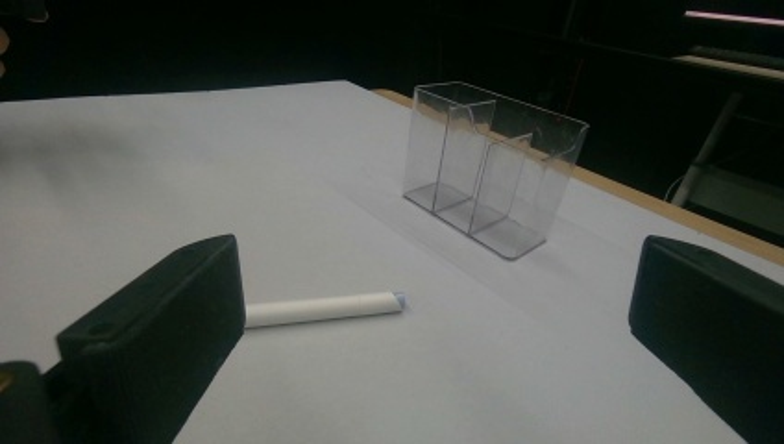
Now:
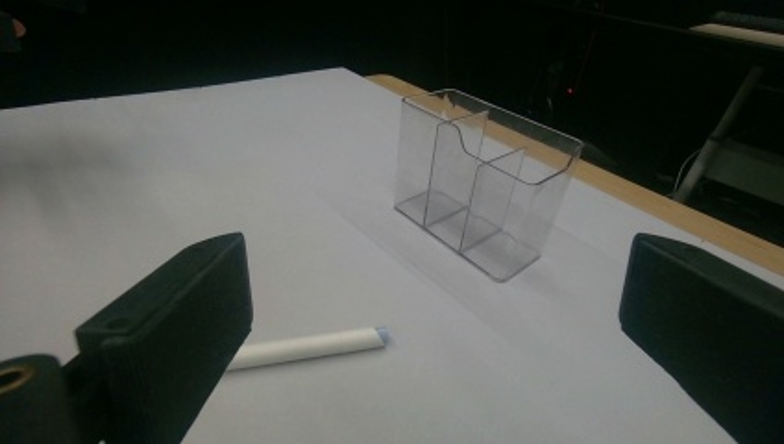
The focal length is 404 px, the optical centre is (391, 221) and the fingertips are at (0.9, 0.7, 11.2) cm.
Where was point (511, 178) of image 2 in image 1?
[521, 154]
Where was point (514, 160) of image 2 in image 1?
[522, 142]
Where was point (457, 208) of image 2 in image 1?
[465, 198]
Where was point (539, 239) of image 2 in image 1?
[545, 224]
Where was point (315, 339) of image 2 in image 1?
[333, 300]
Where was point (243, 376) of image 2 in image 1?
[261, 334]
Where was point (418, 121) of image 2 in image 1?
[430, 107]
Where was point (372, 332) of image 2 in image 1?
[390, 296]
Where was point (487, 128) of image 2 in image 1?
[495, 116]
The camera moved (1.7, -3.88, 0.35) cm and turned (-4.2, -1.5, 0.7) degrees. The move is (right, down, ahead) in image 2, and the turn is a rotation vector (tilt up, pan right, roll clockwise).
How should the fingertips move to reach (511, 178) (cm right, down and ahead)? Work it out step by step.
Match in image 1: (521, 154)
Lens distortion: small
With the camera's turn undone = (521, 154) rotated by (4.2, 1.5, -0.7) degrees = (534, 121)
Parallax in y = 121 - 178 = -57 px
Pixels from centre = 121 - 221 = -100 px
Depth = (focal length * move down - pixels from centre * move ahead) / parallax = (404 * (-3.88) - (-100) * 0.35) / (-57) = (-1567.52 - (-35)) / (-57) = -1532.52 / (-57) = 26.9 cm
Right of the camera = (x - centre x) * depth / focal length = (511 - 391) * 26.9 / 404 = 8.0 cm
Down from the camera = (y - centre y) * depth / focal length = (178 - 221) * 26.9 / 404 = -2.9 cm
From the fingertips = (right, down, depth) - fingertips = (8.0, -2.9, 26.9) - (0.9, 0.7, 11.2) = (7.1, -3.6, 15.7) cm
Between the fingers? no
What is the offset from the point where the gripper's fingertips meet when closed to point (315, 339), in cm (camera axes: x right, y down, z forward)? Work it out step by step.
Match in image 1: (333, 300)
Lens distortion: small
With the camera's turn undone = (333, 300) rotated by (4.2, 1.5, -0.7) degrees = (345, 270)
Parallax in y = 270 - 339 = -69 px
Pixels from centre = 270 - 221 = 49 px
Depth = (focal length * move down - pixels from centre * move ahead) / parallax = (404 * (-3.88) - 49 * 0.35) / (-69) = (-1567.52 - 17.15) / (-69) = -1584.67 / (-69) = 23.0 cm
Right of the camera = (x - centre x) * depth / focal length = (315 - 391) * 23.0 / 404 = -4.3 cm
Down from the camera = (y - centre y) * depth / focal length = (339 - 221) * 23.0 / 404 = 6.7 cm
From the fingertips = (right, down, depth) - fingertips = (-4.3, 6.7, 23.0) - (0.9, 0.7, 11.2) = (-5.2, 6.0, 11.8) cm
Between the fingers? no
